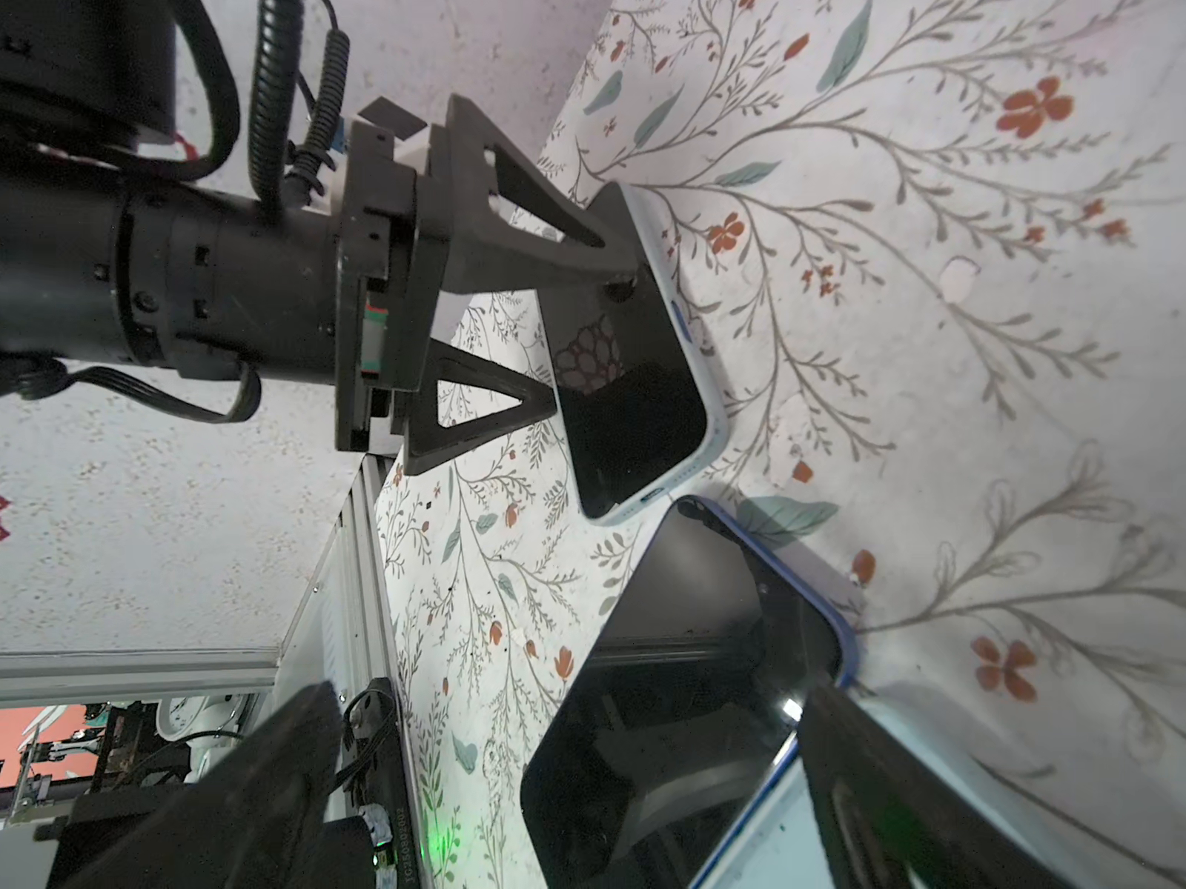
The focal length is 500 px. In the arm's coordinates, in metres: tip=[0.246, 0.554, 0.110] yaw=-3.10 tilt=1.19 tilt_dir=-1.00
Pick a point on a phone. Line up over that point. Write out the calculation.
Phone: at (669, 738)
Going straight down, the gripper lands at: (773, 708)
Offset right in the picture ≈ -0.039 m
Offset up in the picture ≈ -0.008 m
Picture right, in the arm's axes = (cos(yaw), sin(yaw)) = (cos(-3.10), sin(-3.10)) = (-0.999, -0.042)
Picture up, in the arm's axes = (-sin(yaw), cos(yaw)) = (0.042, -0.999)
Move = offset right · picture right + offset up · picture up = -0.039 · (-0.999, -0.042) + (-0.008) · (0.042, -0.999) = (0.039, 0.010) m
Target = tip + move = (0.246, 0.554) + (0.039, 0.010) = (0.285, 0.564) m
Distance to move = √(0.039² + 0.010²) = 0.040 m
Already lined up (within 0.02 m)? 0.040 ≥ 0.02, so no
